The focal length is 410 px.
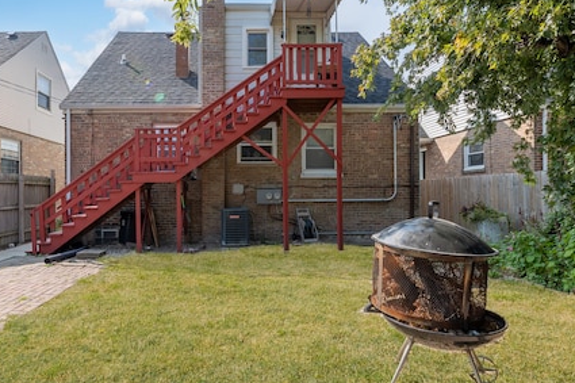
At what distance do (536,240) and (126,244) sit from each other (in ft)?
28.6

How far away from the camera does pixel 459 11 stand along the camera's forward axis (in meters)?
6.16

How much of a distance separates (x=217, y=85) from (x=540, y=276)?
8.34 meters

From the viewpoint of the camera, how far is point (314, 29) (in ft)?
39.8

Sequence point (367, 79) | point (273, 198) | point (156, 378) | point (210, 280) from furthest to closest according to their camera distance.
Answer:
point (273, 198) → point (367, 79) → point (210, 280) → point (156, 378)

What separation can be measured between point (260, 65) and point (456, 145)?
8.96 m

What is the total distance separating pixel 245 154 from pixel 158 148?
273 cm

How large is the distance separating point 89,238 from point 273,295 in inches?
278

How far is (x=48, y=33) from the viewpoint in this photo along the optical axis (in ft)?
51.0

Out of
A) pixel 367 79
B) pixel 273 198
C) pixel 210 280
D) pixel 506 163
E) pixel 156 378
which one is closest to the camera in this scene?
pixel 156 378

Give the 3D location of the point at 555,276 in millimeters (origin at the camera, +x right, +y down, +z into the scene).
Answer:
(3905, 1256, 6622)

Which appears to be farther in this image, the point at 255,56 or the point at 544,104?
the point at 255,56

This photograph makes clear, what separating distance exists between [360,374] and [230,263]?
192 inches

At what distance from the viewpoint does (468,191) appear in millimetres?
10959

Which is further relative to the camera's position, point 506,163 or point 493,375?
point 506,163

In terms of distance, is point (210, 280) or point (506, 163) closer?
point (210, 280)

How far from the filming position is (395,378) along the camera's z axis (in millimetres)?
2888

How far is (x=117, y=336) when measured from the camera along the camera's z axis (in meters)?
3.86

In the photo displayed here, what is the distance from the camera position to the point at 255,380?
3102 mm

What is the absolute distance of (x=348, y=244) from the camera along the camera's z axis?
10.8 meters

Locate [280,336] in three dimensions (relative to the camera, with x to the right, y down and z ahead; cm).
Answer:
(-8, 141, 405)

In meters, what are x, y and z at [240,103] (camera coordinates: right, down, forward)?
(-1.11, -2.01, 9.35)

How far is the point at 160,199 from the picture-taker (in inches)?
426
